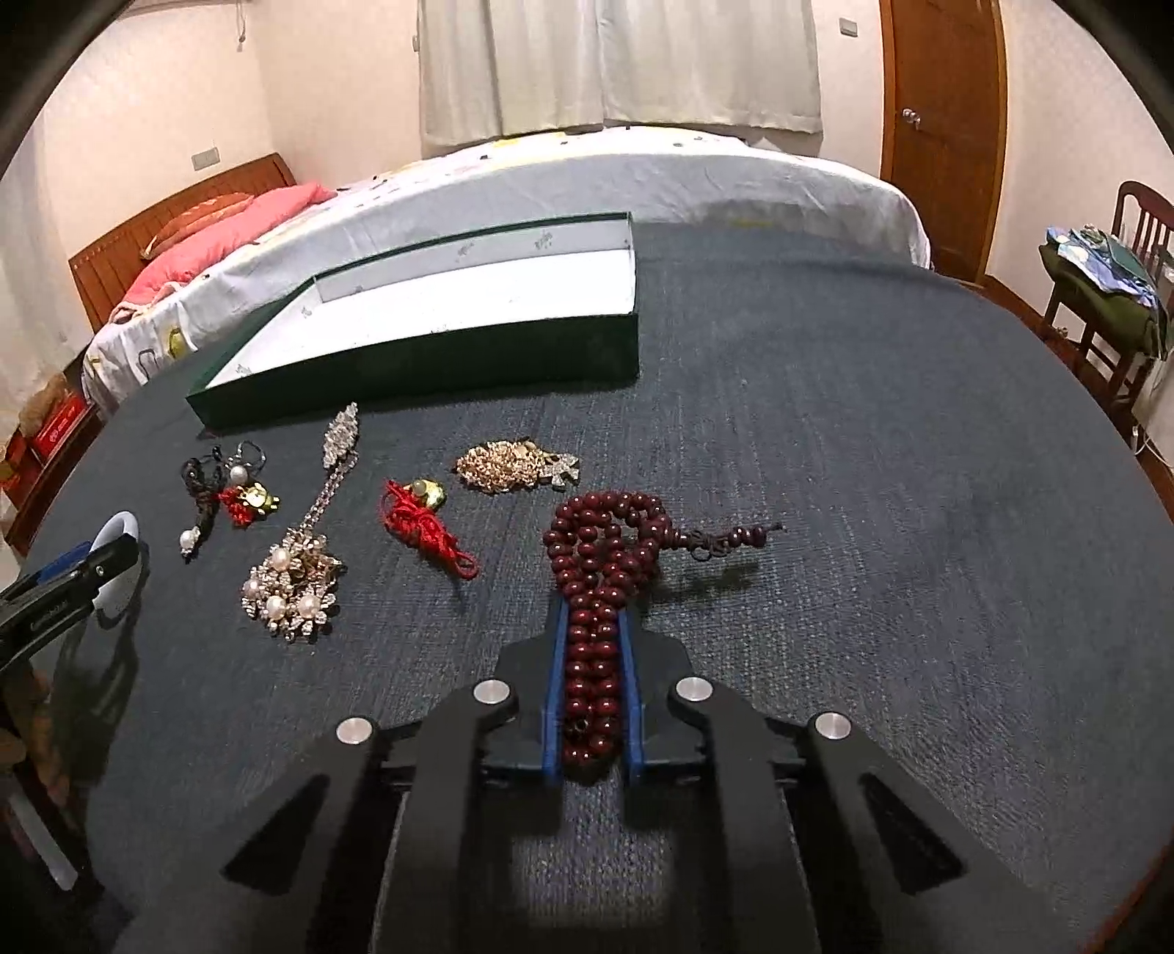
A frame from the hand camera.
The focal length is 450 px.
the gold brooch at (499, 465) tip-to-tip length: 2.1 in
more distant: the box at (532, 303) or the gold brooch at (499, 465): the box
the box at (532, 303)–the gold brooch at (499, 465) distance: 6.4 in
